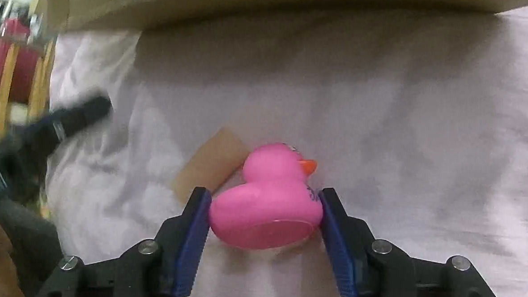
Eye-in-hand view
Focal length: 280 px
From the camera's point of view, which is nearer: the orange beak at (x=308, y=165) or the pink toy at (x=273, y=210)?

It's the pink toy.

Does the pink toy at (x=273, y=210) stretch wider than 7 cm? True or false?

False

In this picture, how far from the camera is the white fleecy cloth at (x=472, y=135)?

That's 10.3 cm.

